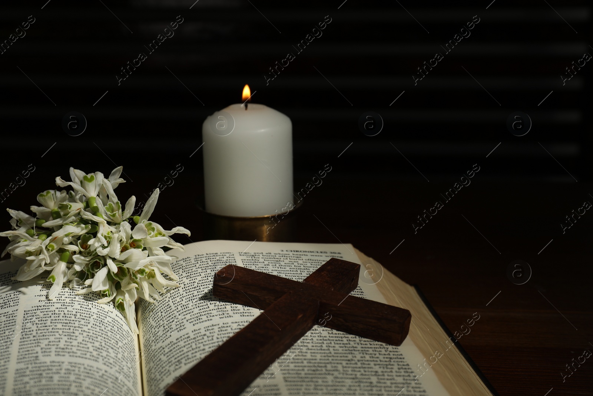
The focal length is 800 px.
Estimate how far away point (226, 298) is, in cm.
44.2
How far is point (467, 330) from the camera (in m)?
0.45
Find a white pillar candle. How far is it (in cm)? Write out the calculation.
Pixel: (248, 161)
Edges: (245, 216), (249, 103)
Size in pixels = √((249 − 245)² + (216 − 103)²) = 113 px
Actual size ≈ 7.3 cm
Depth = focal length × actual size ÷ size in pixels = 800 × 7.3 ÷ 113 = 51.7 cm
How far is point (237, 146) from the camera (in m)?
0.51
